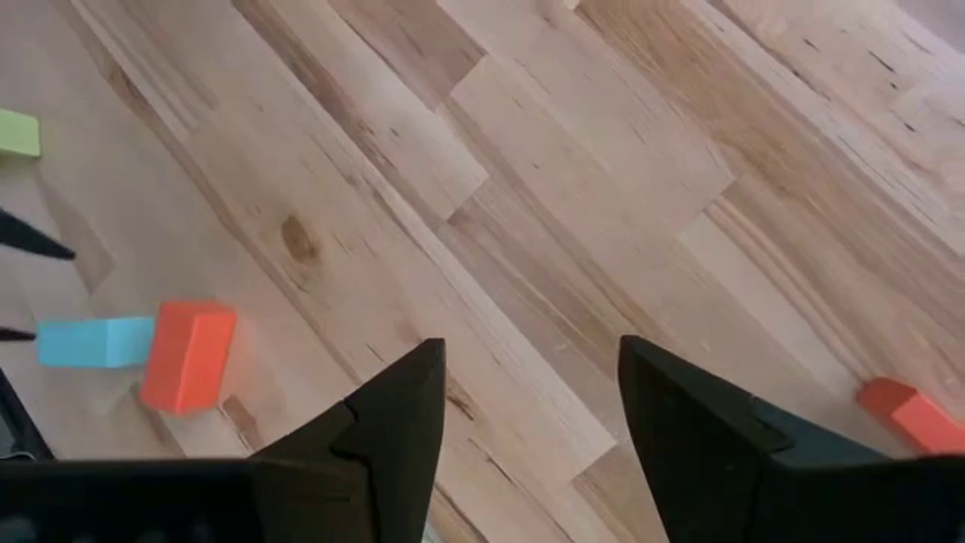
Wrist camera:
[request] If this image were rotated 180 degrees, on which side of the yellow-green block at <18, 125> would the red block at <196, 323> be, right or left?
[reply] left
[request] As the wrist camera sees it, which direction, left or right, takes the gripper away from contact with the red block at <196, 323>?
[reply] right
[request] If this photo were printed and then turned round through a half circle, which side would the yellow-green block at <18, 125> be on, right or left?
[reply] right
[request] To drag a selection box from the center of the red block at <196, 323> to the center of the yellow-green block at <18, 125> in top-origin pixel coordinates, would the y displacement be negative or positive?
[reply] negative
